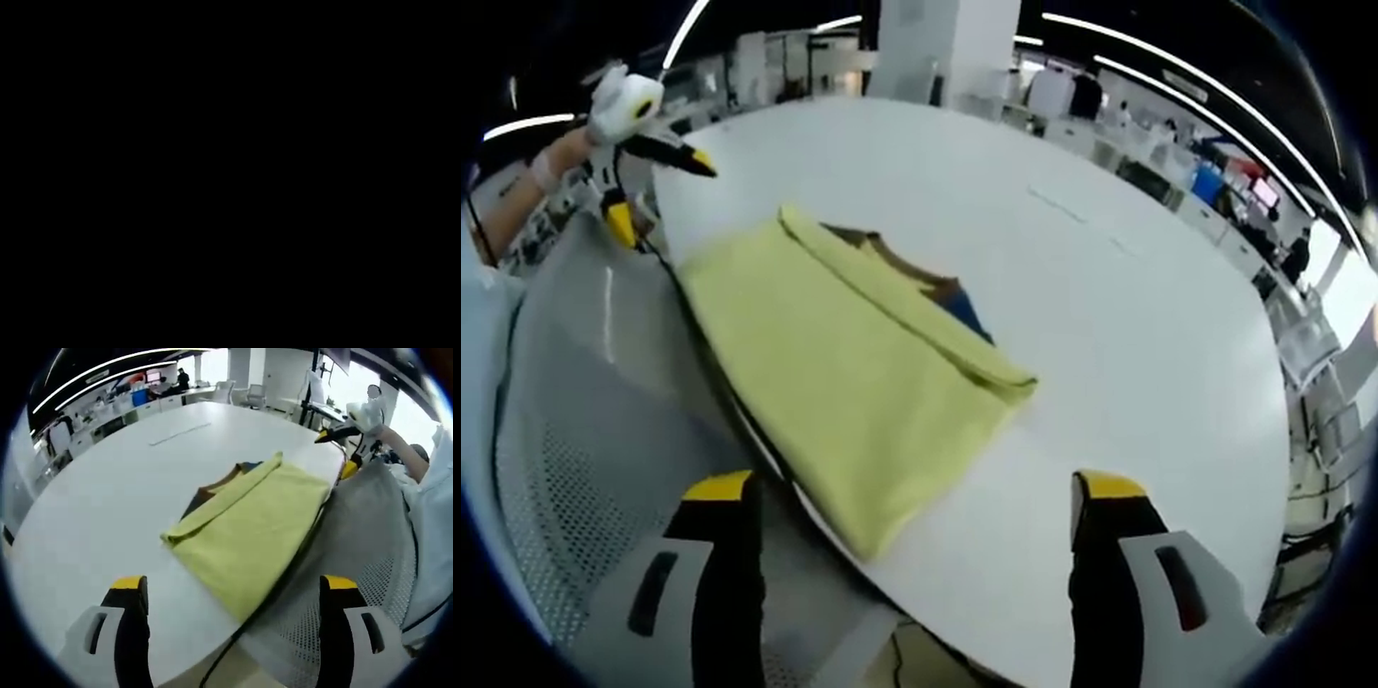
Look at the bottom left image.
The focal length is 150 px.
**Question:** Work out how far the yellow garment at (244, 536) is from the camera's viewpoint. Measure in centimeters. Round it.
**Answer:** 24 cm from the camera.

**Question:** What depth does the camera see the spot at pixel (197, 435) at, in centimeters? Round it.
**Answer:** I'd estimate 51 cm.

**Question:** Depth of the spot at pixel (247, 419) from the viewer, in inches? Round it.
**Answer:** The spot at pixel (247, 419) sits about 26 in away.

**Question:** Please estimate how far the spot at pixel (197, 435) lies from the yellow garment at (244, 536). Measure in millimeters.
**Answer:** Best guess: 462 mm.

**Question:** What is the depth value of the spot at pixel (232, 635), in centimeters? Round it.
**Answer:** I'd estimate 15 cm.

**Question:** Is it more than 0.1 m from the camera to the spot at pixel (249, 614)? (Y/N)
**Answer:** Y

